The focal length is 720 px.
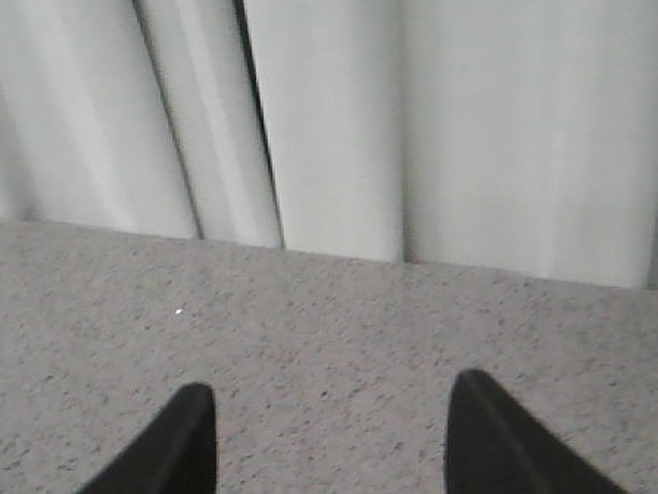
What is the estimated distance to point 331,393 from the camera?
43.7 cm

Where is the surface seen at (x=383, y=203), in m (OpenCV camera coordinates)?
(0.039, -0.031, 0.513)

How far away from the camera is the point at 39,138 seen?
60.3cm

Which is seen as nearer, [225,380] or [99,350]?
[225,380]

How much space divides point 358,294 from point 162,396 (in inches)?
5.90

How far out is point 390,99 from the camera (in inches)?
18.45

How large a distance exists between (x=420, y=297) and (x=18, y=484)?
10.68 inches

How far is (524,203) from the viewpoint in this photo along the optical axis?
1.606 feet

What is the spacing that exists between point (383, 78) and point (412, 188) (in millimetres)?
90

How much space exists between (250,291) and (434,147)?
6.61 inches

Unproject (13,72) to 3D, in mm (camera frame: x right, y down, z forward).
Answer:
(-249, -138, 573)

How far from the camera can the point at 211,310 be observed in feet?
1.685

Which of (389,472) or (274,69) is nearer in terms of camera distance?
(389,472)

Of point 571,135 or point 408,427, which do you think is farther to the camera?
point 571,135

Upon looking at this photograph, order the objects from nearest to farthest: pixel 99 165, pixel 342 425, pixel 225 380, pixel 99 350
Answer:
1. pixel 342 425
2. pixel 225 380
3. pixel 99 350
4. pixel 99 165

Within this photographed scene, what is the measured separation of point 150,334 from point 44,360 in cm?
7.0

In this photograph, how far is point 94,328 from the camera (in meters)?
0.510

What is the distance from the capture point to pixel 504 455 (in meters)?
0.088

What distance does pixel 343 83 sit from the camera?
1.515ft

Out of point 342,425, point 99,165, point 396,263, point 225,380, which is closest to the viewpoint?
point 342,425

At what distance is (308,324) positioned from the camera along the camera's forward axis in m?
0.491

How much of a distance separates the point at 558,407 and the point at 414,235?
0.567 feet

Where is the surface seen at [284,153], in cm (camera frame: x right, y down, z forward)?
(-3.1, -6.6, 50.8)
